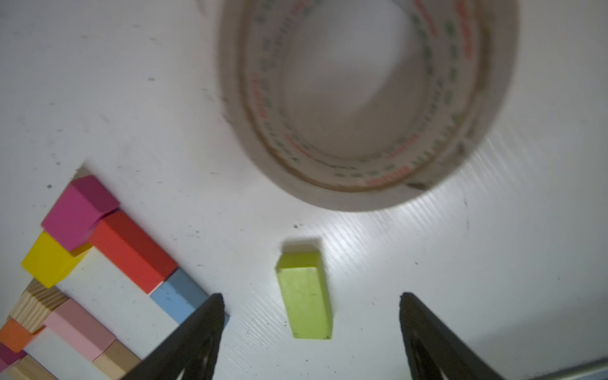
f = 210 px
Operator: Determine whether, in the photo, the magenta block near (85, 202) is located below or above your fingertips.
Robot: The magenta block near (85, 202) appears above the fingertips in the photo.
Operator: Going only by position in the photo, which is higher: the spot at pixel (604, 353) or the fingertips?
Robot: In the photo, the fingertips appear higher than the spot at pixel (604, 353).
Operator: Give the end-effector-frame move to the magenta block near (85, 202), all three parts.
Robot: That's 16.3cm to the left, 0.9cm up and 6.9cm forward.
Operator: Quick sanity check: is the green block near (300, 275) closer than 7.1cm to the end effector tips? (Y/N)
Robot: Y
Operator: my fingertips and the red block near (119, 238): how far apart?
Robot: That's about 15.8cm.
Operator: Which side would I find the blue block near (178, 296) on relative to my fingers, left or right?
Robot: Easy: left.
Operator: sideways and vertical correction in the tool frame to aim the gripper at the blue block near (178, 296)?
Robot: The sideways and vertical offset from the gripper's axis to the blue block near (178, 296) is 10.4cm to the left and 6.0cm down.
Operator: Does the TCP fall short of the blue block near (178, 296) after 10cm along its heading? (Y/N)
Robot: N
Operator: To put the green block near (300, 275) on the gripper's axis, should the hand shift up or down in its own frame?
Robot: For pointing at the green block near (300, 275), the required vertical shift in the tool frame is down.
